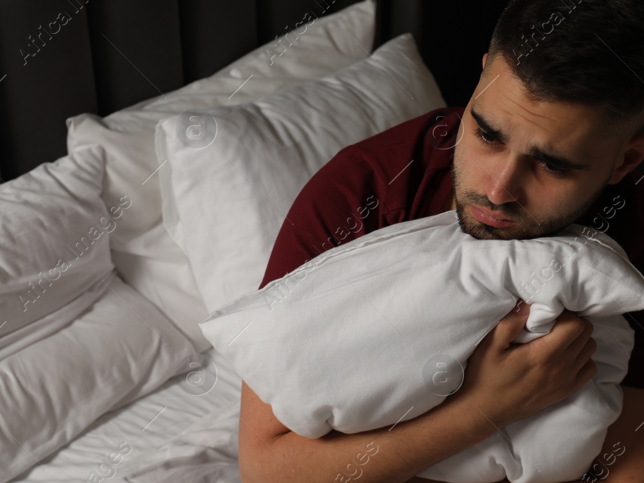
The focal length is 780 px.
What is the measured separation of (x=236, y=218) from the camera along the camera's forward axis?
133 cm

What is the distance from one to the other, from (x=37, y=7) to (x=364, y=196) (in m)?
0.66

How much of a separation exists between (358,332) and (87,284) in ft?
2.15

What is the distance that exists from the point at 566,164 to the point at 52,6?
0.90m

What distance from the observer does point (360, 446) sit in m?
0.91

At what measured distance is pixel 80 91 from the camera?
1.42 m

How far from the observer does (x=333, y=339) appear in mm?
863

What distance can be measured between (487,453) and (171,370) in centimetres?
62

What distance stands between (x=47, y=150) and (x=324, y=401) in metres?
0.82

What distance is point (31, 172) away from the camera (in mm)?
1334

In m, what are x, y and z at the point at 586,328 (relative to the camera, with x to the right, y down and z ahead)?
(0.30, 0.10, 0.89)

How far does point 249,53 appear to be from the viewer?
1659mm

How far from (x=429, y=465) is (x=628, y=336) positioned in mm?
286

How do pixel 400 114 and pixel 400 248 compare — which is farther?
pixel 400 114

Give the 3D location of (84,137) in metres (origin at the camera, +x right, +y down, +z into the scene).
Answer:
(-0.42, -0.18, 1.38)

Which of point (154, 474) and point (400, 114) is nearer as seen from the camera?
point (154, 474)

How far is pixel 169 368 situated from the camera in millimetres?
1339

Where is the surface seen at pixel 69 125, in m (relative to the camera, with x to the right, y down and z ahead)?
(-0.45, -0.21, 1.40)

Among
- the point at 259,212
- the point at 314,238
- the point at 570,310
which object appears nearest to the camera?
the point at 570,310

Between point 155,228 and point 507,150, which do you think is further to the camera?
point 155,228

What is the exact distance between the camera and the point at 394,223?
106 centimetres

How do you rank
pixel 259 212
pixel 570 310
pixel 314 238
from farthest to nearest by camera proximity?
pixel 259 212 → pixel 314 238 → pixel 570 310

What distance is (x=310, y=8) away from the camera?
179 cm
